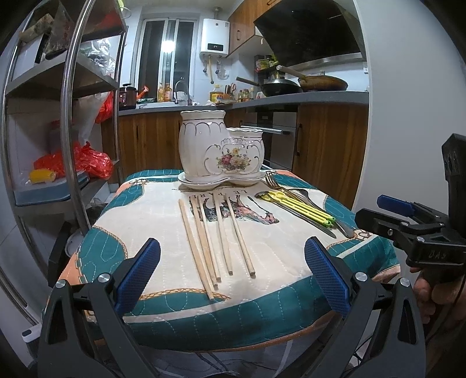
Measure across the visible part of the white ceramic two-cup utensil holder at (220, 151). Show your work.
Real size ≈ 16.5 cm
Edges: (178, 148), (264, 148)
Size in pixels = 264 - 178 = 86 px
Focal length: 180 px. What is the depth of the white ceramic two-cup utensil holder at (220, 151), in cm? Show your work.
Distance from the camera = focal length · real size / size in pixels = 180 · 16.5 / 86 = 34.5 cm
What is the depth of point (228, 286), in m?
0.142
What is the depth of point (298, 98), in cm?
67.1
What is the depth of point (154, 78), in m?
1.813
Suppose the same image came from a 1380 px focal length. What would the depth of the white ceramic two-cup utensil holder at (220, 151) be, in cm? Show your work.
Distance from the camera = focal length · real size / size in pixels = 1380 · 16.5 / 86 = 264.8 cm
